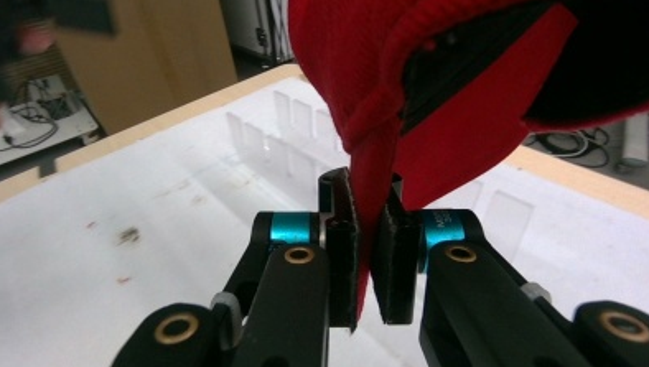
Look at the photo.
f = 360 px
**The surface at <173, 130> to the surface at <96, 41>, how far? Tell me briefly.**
Roughly 145.4 cm.

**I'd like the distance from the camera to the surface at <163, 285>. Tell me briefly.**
About 29.7 cm from the camera.

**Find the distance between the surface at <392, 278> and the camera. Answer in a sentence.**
The camera is 8.5 cm from the surface at <392, 278>.

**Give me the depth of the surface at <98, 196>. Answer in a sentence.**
I'd estimate 39.9 cm.

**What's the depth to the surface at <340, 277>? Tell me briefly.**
Around 8.6 cm.

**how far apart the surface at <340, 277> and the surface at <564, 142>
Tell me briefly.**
approx 170.0 cm

